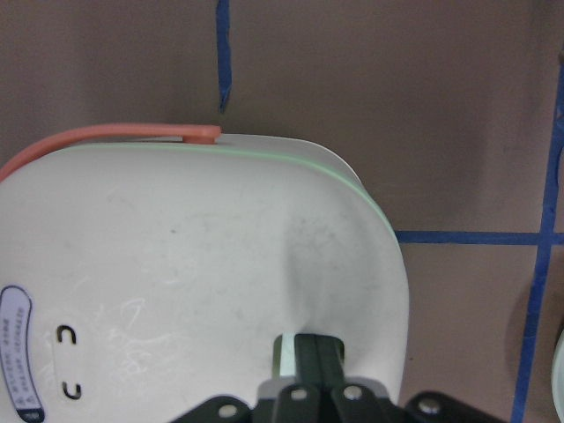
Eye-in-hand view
How much distance separates the camera from pixel (34, 48)? Tell me briefly.
31.6 centimeters from the camera.
Would you say pixel (280, 61) or pixel (349, 377) is farther from the camera? Tell me briefly.
Farther: pixel (280, 61)
Need the closer of pixel (379, 69) and pixel (73, 371) to the camera. Tell me briefly.
Pixel (73, 371), it seems.
Given pixel (119, 241) and pixel (362, 137), return the one farther from the camera. Tell me briefly.
Farther: pixel (362, 137)
